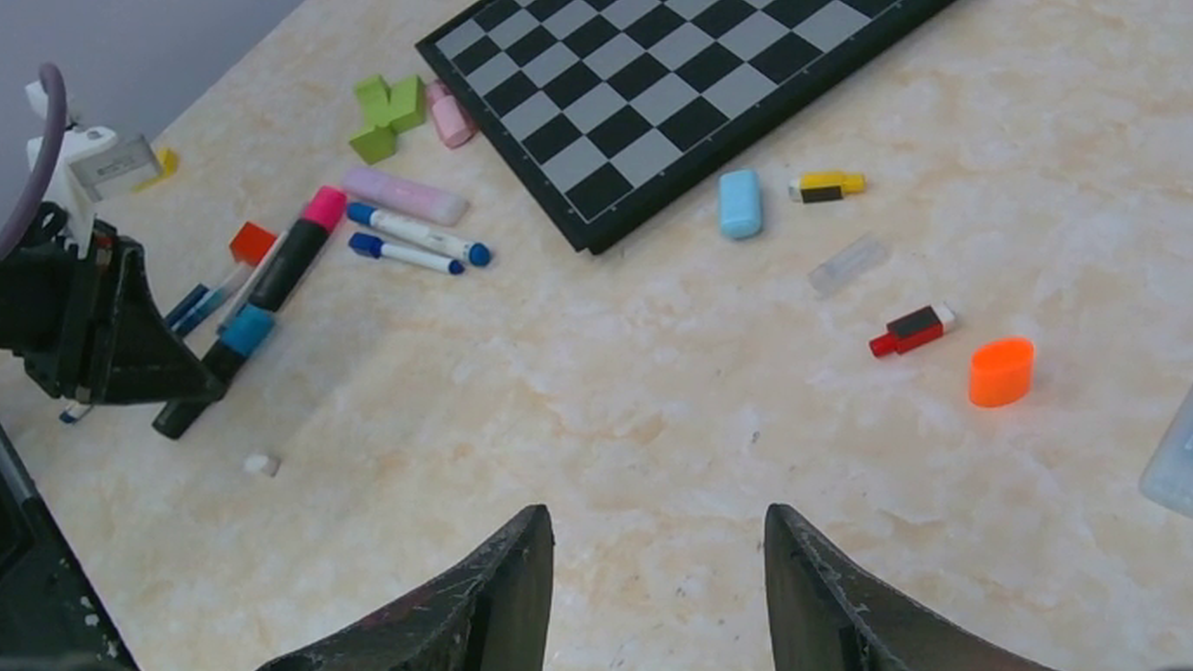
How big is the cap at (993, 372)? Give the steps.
Actual size ≈ 2.6 cm
Edges: (970, 372), (1030, 372)
Apparent size = 1030 − 970 = 60 px
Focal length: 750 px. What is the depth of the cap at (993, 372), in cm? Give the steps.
Distance from the camera = focal length × actual size / apparent size = 750 × 2.6 / 60 = 32.5 cm
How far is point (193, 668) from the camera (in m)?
0.41
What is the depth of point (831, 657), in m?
0.09
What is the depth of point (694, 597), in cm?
34.0
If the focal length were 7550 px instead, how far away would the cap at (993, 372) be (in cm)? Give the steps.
Distance from the camera = focal length × actual size / apparent size = 7550 × 2.6 / 60 = 327.2 cm
